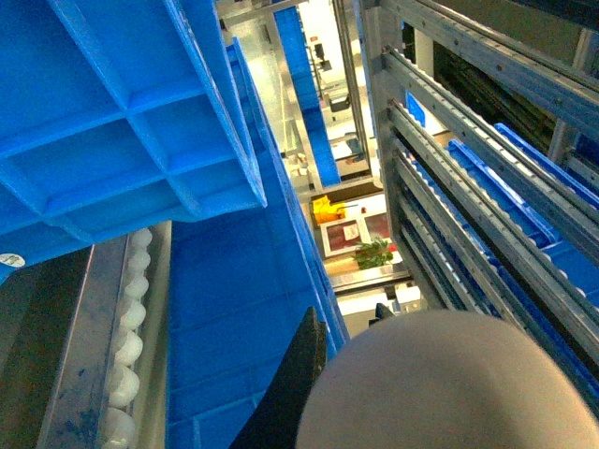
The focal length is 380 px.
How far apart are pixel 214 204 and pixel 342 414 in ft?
0.35

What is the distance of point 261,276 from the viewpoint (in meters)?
0.40

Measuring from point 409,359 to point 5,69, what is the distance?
129 millimetres

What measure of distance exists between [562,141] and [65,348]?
1.31 meters

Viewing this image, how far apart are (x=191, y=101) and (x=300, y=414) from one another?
0.10 meters

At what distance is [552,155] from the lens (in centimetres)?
114.9

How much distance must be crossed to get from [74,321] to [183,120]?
0.540 feet

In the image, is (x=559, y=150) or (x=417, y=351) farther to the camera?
(x=559, y=150)

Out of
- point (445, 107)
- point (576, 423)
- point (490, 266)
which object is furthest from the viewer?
point (490, 266)

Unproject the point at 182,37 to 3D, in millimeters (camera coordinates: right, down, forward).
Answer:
(-35, -55, 105)

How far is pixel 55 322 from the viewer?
0.22 metres

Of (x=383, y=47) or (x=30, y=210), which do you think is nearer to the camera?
(x=30, y=210)

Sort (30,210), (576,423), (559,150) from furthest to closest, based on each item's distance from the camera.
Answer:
(559,150), (30,210), (576,423)

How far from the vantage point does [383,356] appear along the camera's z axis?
0.07 metres

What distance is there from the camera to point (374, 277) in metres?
1.32

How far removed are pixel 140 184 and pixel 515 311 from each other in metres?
0.80

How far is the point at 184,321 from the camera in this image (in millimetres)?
380

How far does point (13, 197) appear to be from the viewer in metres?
0.13

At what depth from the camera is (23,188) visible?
0.413 feet

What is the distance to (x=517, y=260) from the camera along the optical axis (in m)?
0.63

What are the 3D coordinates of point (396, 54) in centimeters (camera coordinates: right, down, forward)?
(20.1, -41.1, 86.1)

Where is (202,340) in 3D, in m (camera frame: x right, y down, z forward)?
(-0.100, 0.102, 0.358)

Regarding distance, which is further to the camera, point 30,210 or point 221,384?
point 221,384
